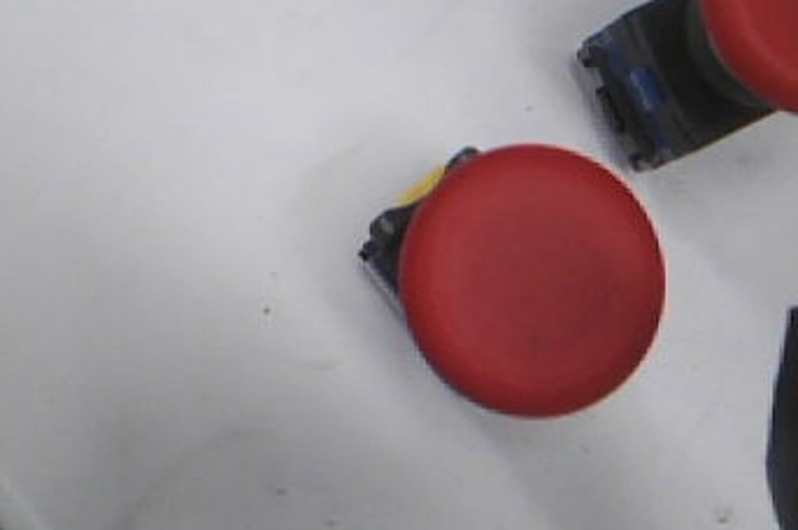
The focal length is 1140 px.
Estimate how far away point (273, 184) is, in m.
0.236
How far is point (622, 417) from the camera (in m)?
0.235
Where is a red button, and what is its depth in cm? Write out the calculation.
Position in the image: (531, 259)
Edge pixels: (531, 147), (531, 414)
Apparent size = 414 - 147 = 267 px
Real size ≈ 3.8 cm
Depth = focal length · real size / apparent size = 1140 · 3.8 / 267 = 16.2 cm
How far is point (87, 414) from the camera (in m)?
0.225
